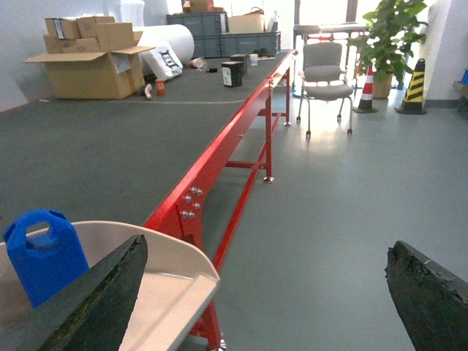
- How long is a straight line from the fingertips to the tray at x=176, y=281? Round it.
- about 19 centimetres
